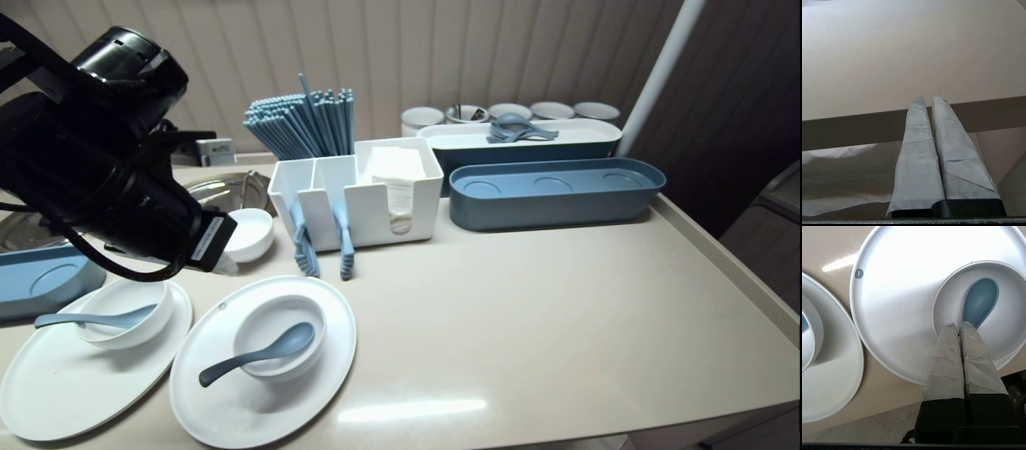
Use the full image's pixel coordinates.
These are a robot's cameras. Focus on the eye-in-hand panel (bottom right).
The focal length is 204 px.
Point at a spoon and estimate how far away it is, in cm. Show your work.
Location: (980, 301)
Edge pixels: (967, 293), (992, 309)
Span in pixels = √((992 - 967)² + (309 - 293)²) = 30 px
Actual span ≈ 3.7 cm
Distance from the camera = focal length × actual span / span in pixels = 204 × 3.7 / 30 = 25.2 cm
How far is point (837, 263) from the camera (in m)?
0.251
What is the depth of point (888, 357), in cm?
29.1
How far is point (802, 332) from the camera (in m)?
0.260
